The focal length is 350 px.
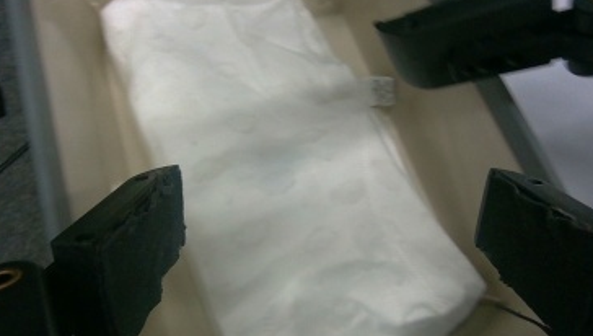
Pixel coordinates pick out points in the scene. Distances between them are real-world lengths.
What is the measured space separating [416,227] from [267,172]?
3.47 inches

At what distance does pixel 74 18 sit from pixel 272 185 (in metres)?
0.14

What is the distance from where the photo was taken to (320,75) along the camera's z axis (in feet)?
0.73

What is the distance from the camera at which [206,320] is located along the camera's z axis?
0.17 metres

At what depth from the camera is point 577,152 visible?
0.855 feet

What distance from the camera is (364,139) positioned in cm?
20.9

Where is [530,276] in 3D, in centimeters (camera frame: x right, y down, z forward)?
(5.2, 2.4, 7.8)

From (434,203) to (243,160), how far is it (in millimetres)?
118

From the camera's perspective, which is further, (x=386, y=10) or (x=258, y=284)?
(x=386, y=10)

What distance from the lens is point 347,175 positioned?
200 millimetres

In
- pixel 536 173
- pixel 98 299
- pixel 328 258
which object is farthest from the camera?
pixel 328 258

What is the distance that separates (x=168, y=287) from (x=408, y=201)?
0.449 feet

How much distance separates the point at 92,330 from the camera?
0.06 m

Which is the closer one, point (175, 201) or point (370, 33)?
point (175, 201)

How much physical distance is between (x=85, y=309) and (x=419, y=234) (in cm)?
17.1

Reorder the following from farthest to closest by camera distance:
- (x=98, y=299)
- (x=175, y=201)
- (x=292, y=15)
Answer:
1. (x=292, y=15)
2. (x=175, y=201)
3. (x=98, y=299)

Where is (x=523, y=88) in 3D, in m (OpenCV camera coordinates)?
(0.177, -0.062, 0.273)

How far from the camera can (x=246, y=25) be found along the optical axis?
8.93 inches

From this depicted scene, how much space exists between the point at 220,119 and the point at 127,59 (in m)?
0.06

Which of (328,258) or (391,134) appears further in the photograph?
(391,134)

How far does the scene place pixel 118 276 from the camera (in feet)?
0.21

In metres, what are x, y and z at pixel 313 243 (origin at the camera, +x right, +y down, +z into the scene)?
(0.009, 0.039, 0.183)

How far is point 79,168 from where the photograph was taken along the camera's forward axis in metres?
0.14
